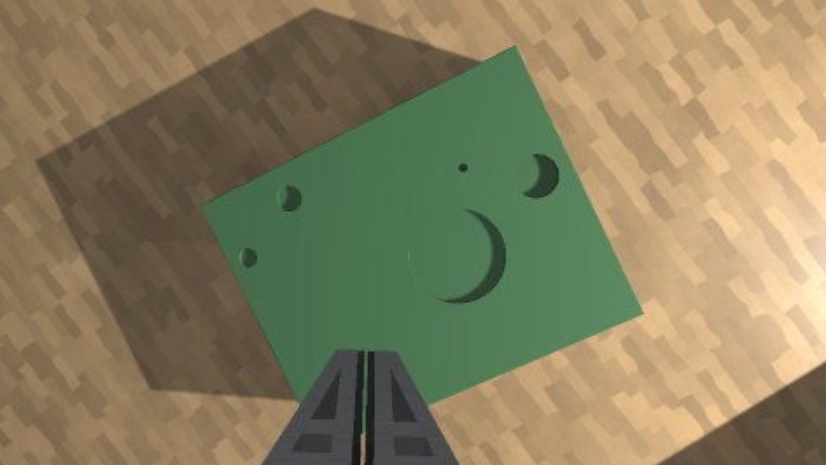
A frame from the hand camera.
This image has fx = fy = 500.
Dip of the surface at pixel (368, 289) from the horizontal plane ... 0 deg
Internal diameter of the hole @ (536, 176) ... 0.9 inches
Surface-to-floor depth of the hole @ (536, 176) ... 0.2 inches
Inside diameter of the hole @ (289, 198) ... 0.6 inches
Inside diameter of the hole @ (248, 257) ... 0.4 inches
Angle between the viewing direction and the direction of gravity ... 7 deg
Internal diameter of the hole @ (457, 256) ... 2.0 inches
